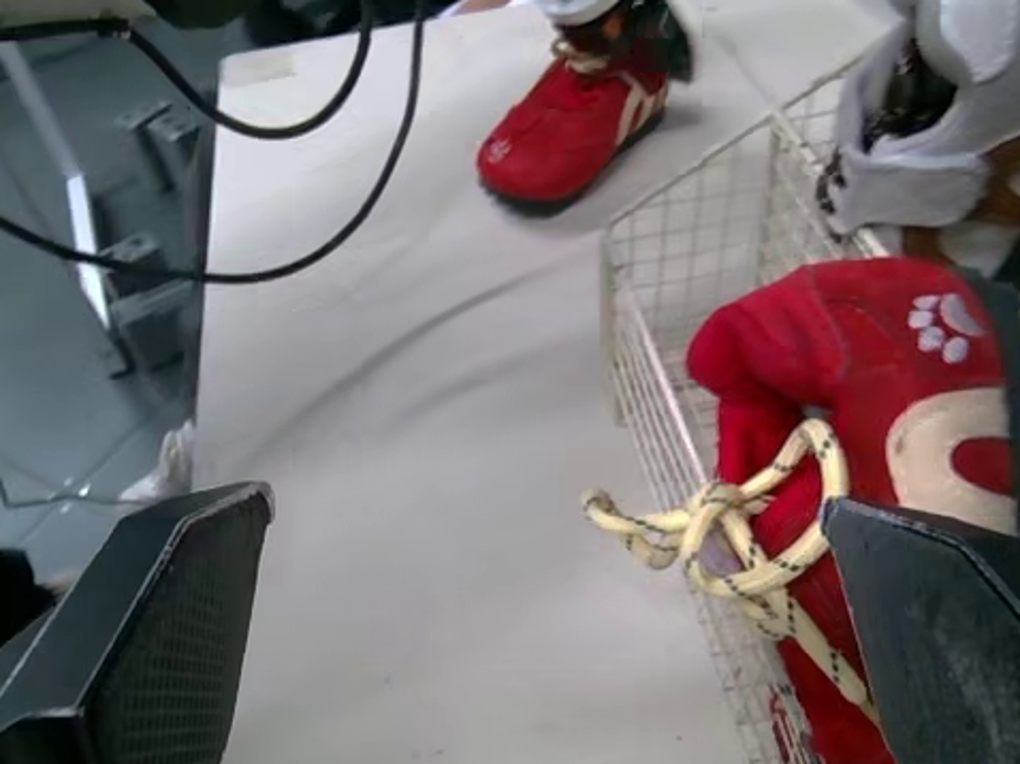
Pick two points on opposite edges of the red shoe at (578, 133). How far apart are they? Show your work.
Actual span ≈ 6.4 cm
Endpoints: (526, 96), (614, 159)
Span in the image = √((614 - 526)² + (159 - 96)²) = 108 px
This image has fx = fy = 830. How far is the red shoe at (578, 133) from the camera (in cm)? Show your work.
Depth = focal length · actual span / span in the image = 830 · 6.4 / 108 = 49.2 cm
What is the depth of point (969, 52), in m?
0.191
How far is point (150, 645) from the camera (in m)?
0.067
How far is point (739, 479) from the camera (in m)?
0.204
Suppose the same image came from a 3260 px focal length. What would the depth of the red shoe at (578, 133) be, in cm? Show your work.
Depth = focal length · actual span / span in the image = 3260 · 6.4 / 108 = 193.2 cm
